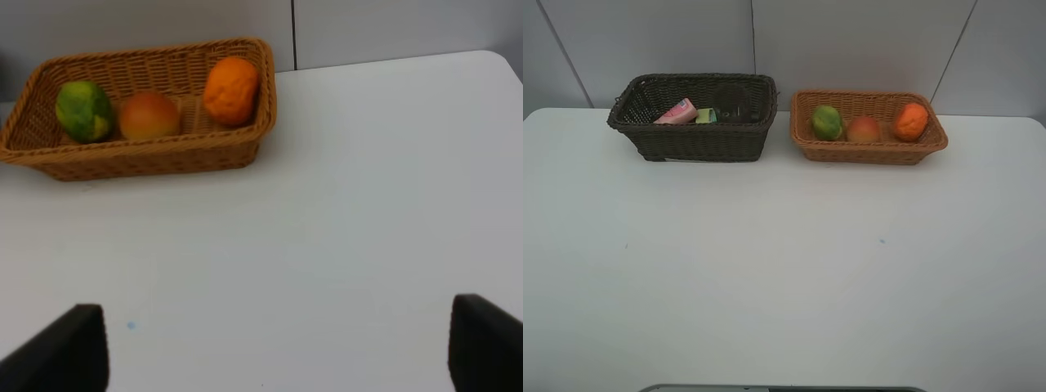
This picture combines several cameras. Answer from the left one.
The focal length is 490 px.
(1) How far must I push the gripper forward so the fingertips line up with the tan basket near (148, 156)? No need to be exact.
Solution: 39 centimeters along the approach axis.
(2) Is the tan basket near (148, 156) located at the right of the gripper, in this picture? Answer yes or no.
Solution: no
